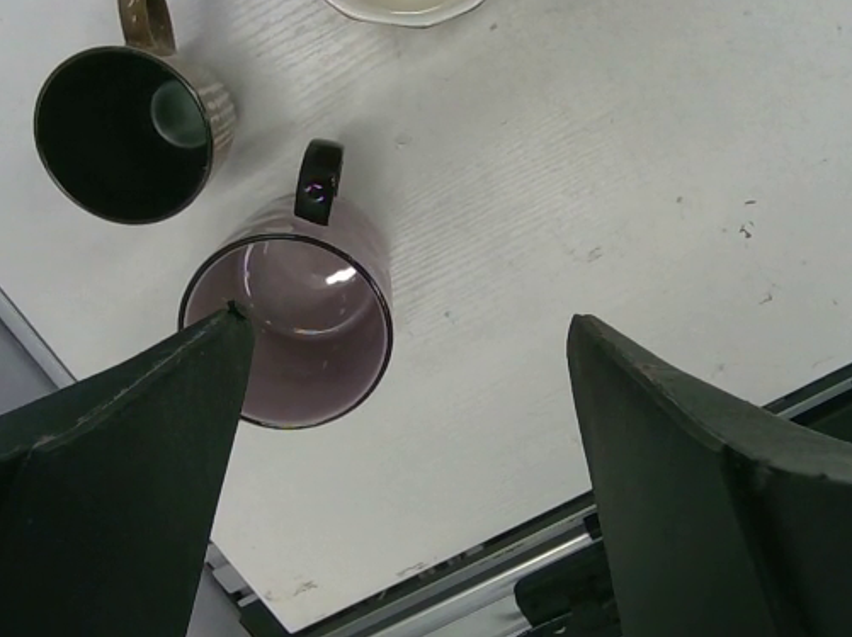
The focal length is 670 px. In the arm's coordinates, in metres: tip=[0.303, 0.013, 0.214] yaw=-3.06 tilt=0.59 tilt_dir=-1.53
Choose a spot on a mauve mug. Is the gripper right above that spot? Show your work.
Mauve mug: pixel (288, 328)
Spot straight below the gripper: (412, 169)
Offset right in the picture ≈ -0.066 m
Offset up in the picture ≈ -0.085 m
Picture right, in the arm's axes = (cos(yaw), sin(yaw)) = (cos(-3.06), sin(-3.06)) = (-0.997, -0.082)
Picture up, in the arm's axes = (-sin(yaw), cos(yaw)) = (0.082, -0.997)
Move = offset right × picture right + offset up × picture up = -0.066 × (-0.997, -0.082) + (-0.085) × (0.082, -0.997) = (0.059, 0.090) m
Target = tip + move = (0.303, 0.013) + (0.059, 0.090) = (0.362, 0.103) m
Distance to move = √(0.059² + 0.090²) = 0.108 m
Lined up (within 0.02 m)? 0.108 ≥ 0.02, so no
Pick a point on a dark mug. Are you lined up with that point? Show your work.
Dark mug: pixel (128, 133)
Spot straight below the gripper: (412, 169)
Offset right in the picture ≈ -0.130 m
Offset up in the picture ≈ 0.023 m
Picture right, in the arm's axes = (cos(yaw), sin(yaw)) = (cos(-3.06), sin(-3.06)) = (-0.997, -0.082)
Picture up, in the arm's axes = (-sin(yaw), cos(yaw)) = (0.082, -0.997)
Move = offset right × picture right + offset up × picture up = -0.130 × (-0.997, -0.082) + 0.023 × (0.082, -0.997) = (0.131, -0.012) m
Target = tip + move = (0.303, 0.013) + (0.131, -0.012) = (0.434, 0.001) m
Distance to move = √(0.131² + (-0.012)²) = 0.132 m
Lined up (within 0.02 m)? 0.132 ≥ 0.02, so no
